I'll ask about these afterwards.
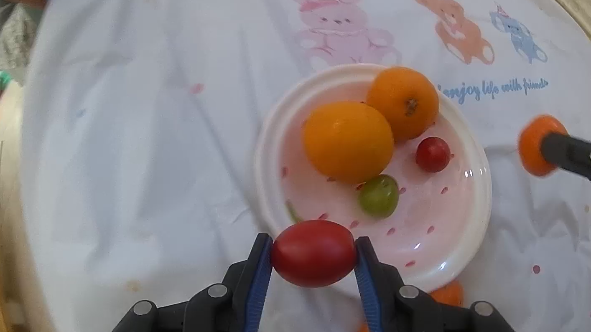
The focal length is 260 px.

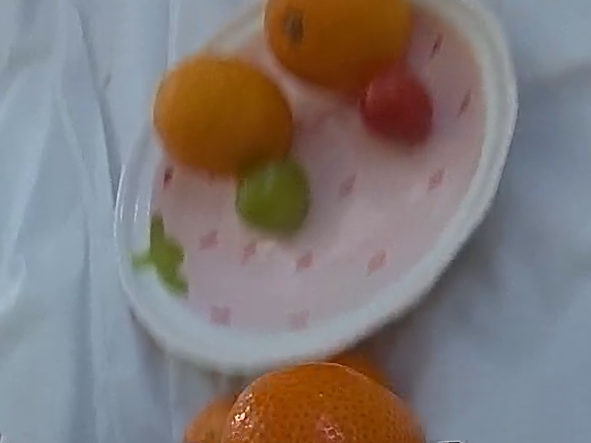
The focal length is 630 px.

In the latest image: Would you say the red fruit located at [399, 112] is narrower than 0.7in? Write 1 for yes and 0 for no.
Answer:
0
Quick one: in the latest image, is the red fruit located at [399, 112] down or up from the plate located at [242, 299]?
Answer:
up
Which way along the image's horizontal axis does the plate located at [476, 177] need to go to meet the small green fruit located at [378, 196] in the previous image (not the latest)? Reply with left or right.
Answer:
left
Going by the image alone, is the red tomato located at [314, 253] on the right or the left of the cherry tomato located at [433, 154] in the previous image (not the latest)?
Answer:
left
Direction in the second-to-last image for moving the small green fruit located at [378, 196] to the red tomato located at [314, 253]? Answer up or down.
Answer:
down
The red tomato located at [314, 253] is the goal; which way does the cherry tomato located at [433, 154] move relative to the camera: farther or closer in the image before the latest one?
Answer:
closer
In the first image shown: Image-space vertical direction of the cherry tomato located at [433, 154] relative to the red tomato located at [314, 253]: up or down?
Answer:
up
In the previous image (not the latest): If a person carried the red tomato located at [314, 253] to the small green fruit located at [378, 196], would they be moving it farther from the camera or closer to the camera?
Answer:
farther
